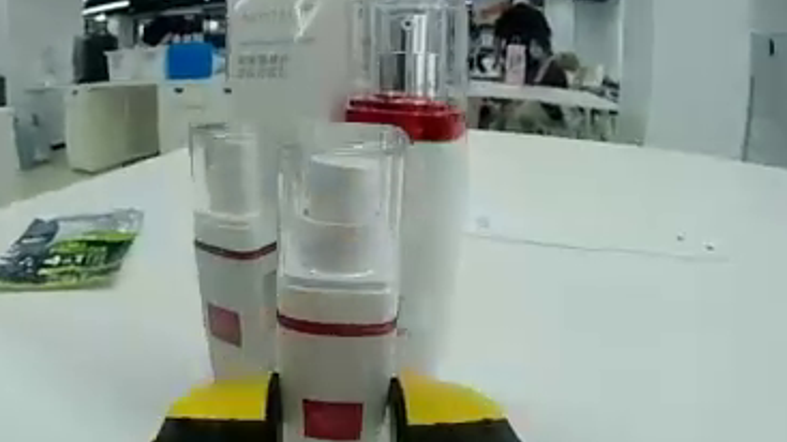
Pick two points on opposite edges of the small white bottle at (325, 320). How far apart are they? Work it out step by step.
True size ~ 2.7 cm
Edges: (278, 318), (396, 324)
Size in the image = sqrt((396 - 278)**2 + (324 - 318)**2) = 118 px
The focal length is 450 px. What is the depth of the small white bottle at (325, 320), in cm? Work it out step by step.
Depth = focal length * true size / size in the image = 450 * 2.7 / 118 = 10.3 cm
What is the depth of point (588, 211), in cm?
44.7
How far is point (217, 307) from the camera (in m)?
0.152
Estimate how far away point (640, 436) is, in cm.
15.2
